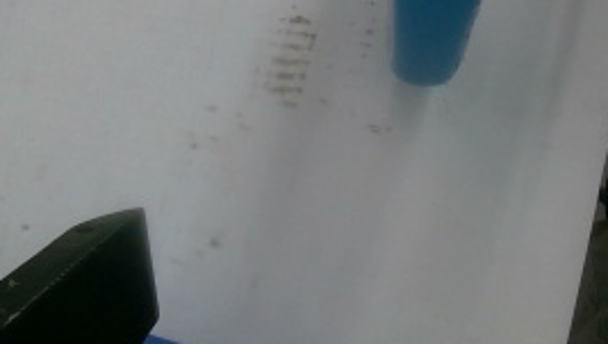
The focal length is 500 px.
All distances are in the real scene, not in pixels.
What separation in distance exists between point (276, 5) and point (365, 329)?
253 millimetres

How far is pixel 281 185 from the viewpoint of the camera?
1.206 feet

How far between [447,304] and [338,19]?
225 mm

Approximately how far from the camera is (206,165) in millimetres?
380

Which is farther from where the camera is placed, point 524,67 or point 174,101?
point 174,101

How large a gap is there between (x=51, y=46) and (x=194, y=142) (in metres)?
0.149

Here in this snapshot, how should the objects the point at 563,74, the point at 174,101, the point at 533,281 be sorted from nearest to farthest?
the point at 533,281, the point at 563,74, the point at 174,101

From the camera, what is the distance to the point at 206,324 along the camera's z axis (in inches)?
14.07

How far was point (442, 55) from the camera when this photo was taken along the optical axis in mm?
272

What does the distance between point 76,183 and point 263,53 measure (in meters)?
0.177

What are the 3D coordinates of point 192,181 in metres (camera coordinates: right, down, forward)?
(-0.084, 0.007, 0.380)

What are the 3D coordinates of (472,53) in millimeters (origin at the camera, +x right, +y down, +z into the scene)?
(124, -86, 363)

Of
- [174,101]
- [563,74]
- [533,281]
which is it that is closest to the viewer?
[533,281]

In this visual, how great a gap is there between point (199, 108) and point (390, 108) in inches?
5.73

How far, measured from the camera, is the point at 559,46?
0.353 m

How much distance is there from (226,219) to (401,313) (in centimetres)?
14.4

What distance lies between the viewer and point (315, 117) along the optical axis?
373mm

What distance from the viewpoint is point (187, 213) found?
0.376m

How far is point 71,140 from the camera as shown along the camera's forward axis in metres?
0.403

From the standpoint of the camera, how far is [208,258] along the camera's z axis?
366 mm

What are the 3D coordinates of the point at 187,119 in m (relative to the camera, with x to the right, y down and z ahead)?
(-0.088, -0.039, 0.389)

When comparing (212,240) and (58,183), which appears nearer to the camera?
(212,240)

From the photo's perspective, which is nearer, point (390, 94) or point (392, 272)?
point (392, 272)
